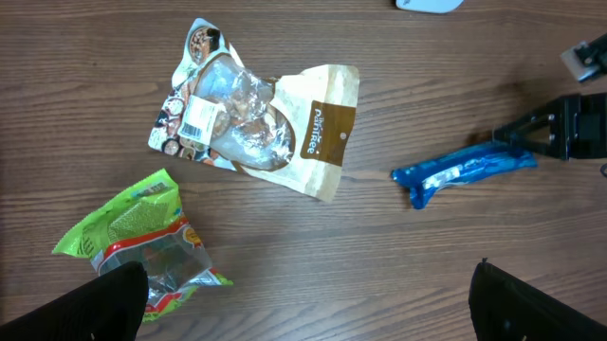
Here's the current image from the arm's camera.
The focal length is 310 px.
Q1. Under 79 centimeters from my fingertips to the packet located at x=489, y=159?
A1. Yes

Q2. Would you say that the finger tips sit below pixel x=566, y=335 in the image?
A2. No

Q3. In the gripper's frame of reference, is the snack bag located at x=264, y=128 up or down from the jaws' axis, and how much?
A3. 4.0 centimeters down

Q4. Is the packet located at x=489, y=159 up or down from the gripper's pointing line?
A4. Down

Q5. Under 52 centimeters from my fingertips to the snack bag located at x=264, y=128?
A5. Yes

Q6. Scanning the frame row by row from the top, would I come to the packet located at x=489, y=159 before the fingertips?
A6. Yes

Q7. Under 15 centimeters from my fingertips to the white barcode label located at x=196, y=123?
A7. No

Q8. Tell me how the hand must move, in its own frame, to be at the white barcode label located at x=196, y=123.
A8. 12.0 centimeters to the left, 3.0 centimeters down, 25.9 centimeters forward

